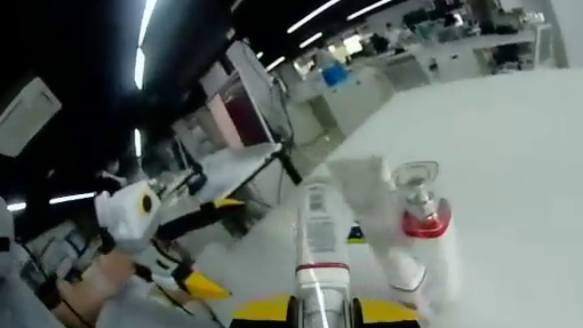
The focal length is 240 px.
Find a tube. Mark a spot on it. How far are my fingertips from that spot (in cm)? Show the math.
Where the fingertips would meet: pixel (347, 290), depth ≈ 12.8 cm
Tube: pixel (322, 258), depth ≈ 12.6 cm
Forward = object depth − fingertip depth = 12.6 − 12.8 = -0.2 cm
Right of the fingertips ≈ -1.4 cm
Down from the fingertips ≈ -1.9 cm
Distance = √(forward² + right² + down²) = √((-0.2)² + (-1.4)² + (-1.9)²) = 2.4 cm
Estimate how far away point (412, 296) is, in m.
0.19
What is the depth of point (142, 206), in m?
0.22
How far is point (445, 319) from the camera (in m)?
0.21
